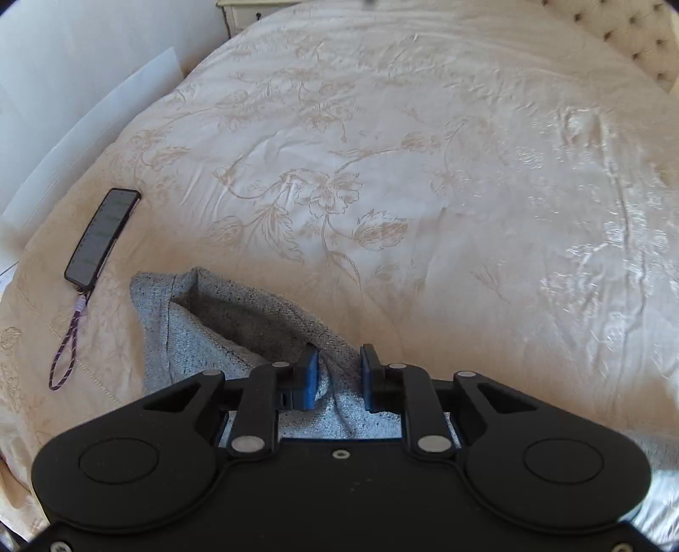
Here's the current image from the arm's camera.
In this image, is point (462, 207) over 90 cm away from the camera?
No.
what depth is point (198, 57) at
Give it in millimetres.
1126 mm.
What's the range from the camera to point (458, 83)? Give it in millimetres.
523 mm.
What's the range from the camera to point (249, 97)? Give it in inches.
18.4 in.
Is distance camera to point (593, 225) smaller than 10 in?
No.
